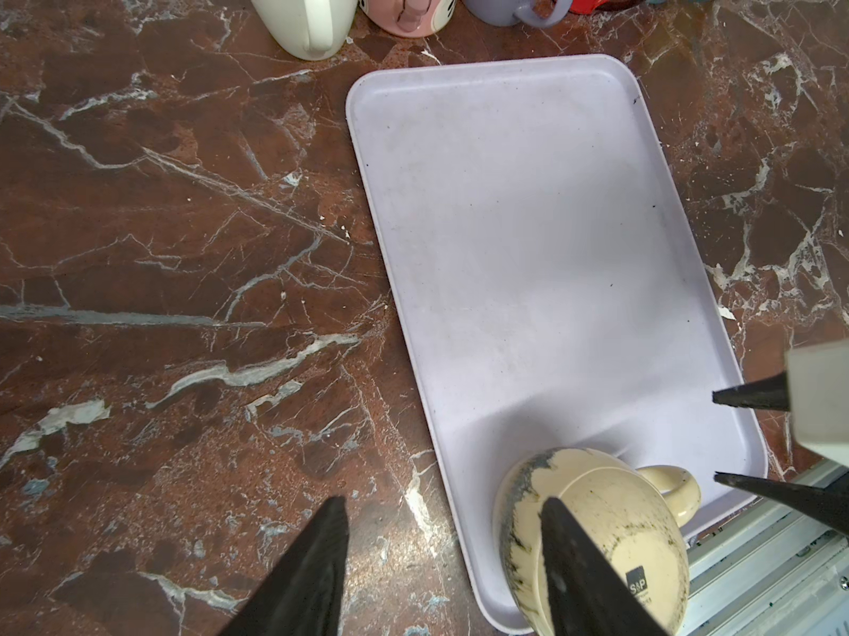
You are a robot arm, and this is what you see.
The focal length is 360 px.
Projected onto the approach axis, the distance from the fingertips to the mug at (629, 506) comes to 6.0 cm.
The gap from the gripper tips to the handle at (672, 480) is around 19.8 cm.
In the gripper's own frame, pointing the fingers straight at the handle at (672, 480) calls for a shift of 14.2 cm right and 9.9 cm down.
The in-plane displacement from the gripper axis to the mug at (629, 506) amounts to 9.4 cm right and 7.6 cm down.
